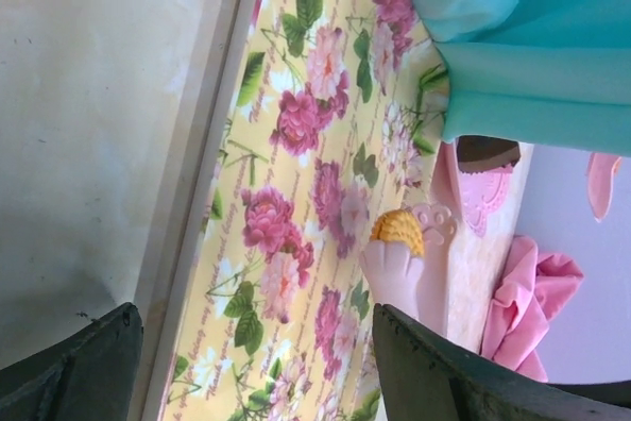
from the fingertips, is the yellow-orange snack under 6 cm away
Yes or no?
no
Give the along-axis distance from the fingertip plane to the floral tray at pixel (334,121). Measure in centimetres.
12.0
For the floral tray, what's the left/right correction for the gripper, in centimetres? Positive means left.
-3.9
